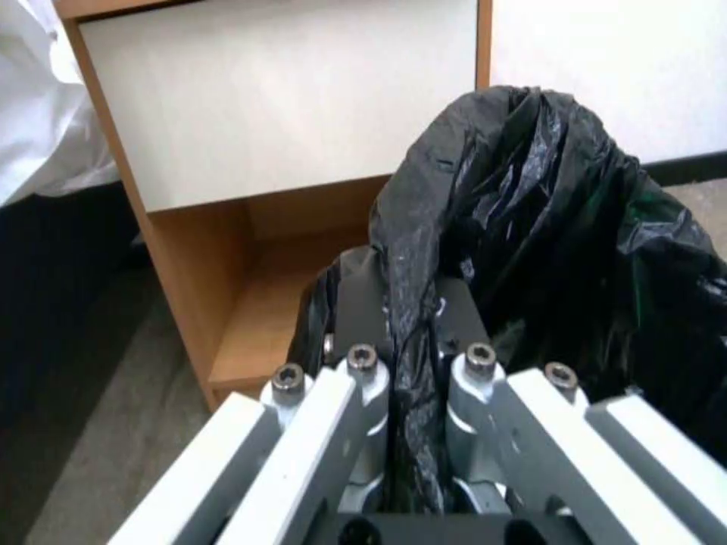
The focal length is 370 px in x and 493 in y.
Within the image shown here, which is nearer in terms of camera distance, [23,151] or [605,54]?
[23,151]

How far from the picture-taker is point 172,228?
45.6cm

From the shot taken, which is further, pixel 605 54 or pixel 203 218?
pixel 605 54

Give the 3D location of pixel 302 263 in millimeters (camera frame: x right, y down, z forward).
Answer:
(-111, -11, 693)

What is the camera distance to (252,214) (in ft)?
2.445

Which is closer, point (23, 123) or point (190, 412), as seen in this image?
point (23, 123)

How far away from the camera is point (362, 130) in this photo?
14.66 inches

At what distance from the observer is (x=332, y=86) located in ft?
1.158

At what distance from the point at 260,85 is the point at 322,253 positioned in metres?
0.373

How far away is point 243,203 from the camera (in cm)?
70.5

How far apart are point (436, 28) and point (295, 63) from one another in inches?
5.15

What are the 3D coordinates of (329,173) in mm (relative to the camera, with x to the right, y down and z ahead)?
(-34, -78, 392)

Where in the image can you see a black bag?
(545, 228)

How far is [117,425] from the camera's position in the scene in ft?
1.914

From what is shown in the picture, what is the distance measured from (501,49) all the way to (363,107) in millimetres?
473

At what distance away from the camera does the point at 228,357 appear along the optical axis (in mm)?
552

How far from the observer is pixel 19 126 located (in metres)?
0.277

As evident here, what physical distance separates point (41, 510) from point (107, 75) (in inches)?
18.14
